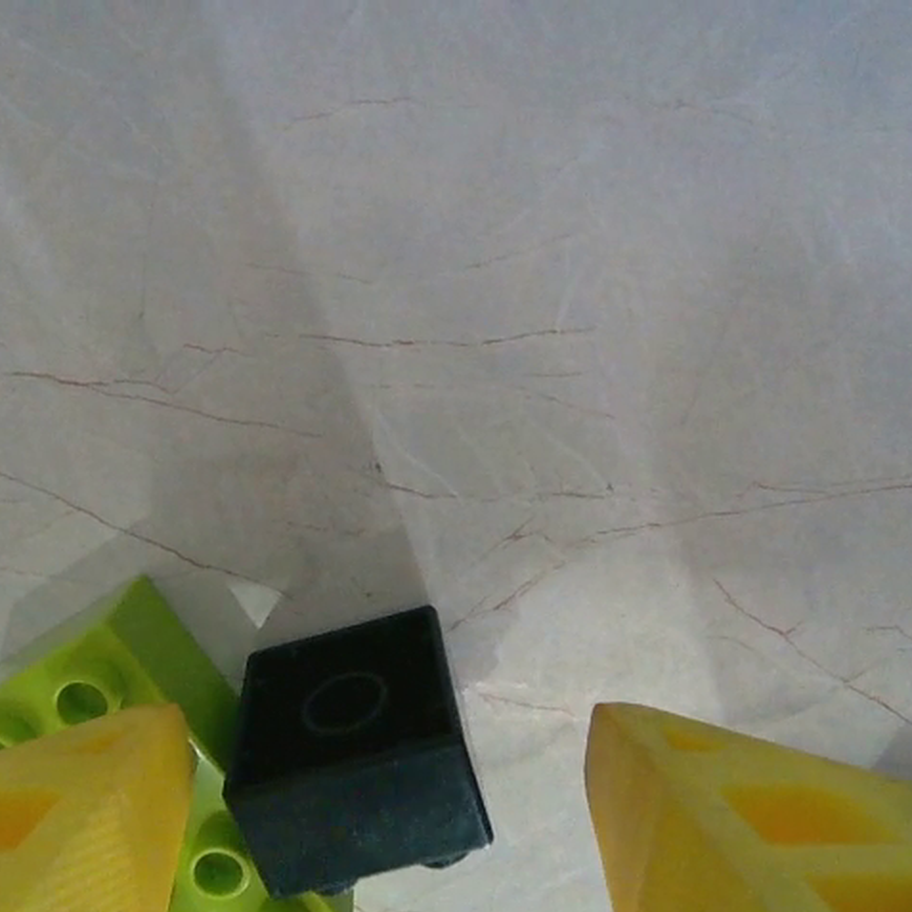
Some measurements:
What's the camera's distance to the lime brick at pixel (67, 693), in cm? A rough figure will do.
10 centimeters
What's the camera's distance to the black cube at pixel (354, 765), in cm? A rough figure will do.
9 centimeters
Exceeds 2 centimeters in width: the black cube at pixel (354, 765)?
Yes
